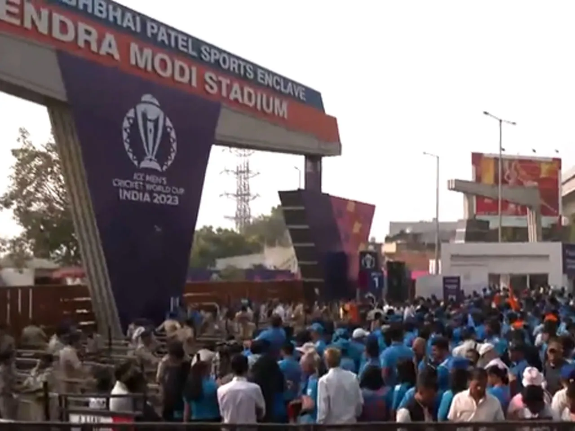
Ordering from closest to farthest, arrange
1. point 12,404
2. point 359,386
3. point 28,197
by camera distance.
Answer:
1. point 359,386
2. point 12,404
3. point 28,197

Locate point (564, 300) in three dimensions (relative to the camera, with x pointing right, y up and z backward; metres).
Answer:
(7.27, -2.22, -26.34)

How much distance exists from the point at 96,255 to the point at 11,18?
17.7 feet

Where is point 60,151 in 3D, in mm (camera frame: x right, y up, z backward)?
(-4928, 1399, -21828)

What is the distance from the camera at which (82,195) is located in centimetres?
2191

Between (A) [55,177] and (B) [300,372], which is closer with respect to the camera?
(B) [300,372]

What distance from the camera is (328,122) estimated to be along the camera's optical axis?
112 ft

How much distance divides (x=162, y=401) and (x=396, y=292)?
24203mm

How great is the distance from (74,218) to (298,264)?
516 inches

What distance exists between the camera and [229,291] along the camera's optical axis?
3234cm

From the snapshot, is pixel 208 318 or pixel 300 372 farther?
pixel 208 318

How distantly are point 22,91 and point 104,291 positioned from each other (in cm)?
472

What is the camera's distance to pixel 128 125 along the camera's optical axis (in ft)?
74.4

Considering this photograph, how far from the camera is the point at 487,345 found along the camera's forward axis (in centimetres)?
1053

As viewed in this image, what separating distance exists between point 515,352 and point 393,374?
1254mm

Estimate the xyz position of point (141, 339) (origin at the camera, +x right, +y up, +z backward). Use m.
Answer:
(-1.98, -1.67, -13.59)

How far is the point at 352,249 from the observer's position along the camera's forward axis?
35969 millimetres

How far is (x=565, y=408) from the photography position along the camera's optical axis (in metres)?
7.87

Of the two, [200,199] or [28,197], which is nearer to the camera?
[200,199]

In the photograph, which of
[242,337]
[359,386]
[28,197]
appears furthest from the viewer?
[28,197]

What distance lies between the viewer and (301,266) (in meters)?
34.1

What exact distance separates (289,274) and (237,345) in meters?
42.3

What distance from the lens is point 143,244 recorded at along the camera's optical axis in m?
23.4
